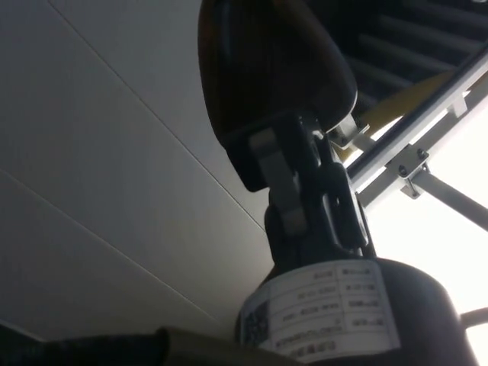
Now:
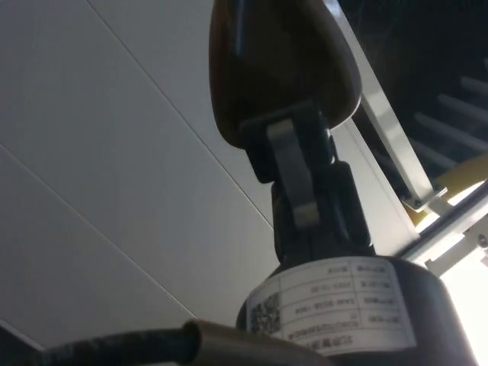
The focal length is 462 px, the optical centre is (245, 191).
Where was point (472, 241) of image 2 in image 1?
[393, 172]
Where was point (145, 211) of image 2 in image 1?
[80, 165]
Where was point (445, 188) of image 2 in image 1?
[368, 125]
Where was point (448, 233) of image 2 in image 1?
[371, 167]
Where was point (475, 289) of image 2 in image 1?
[396, 215]
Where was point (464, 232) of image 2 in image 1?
[386, 165]
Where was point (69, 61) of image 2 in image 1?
out of view
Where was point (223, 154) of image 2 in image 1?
[156, 102]
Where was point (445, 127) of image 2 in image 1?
[366, 66]
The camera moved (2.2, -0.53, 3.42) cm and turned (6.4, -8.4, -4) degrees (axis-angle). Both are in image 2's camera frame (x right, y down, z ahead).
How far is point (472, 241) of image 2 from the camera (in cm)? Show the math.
In image 1: (393, 172)
Lens distortion: small
Without the rotation = (393, 172) rotated by (-6.4, 8.4, 4) degrees = (472, 238)
Parallax in y = 238 - 241 = -3 px, too small to triangulate
Depth by eye: about 168.5 cm
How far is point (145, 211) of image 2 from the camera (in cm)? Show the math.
In image 1: (80, 165)
Lens distortion: small
Without the rotation = (80, 165) rotated by (-6.4, 8.4, 4) degrees = (154, 208)
Parallax in x = 154 - 145 = 9 px, too small to triangulate
Depth by eye: about 134.0 cm
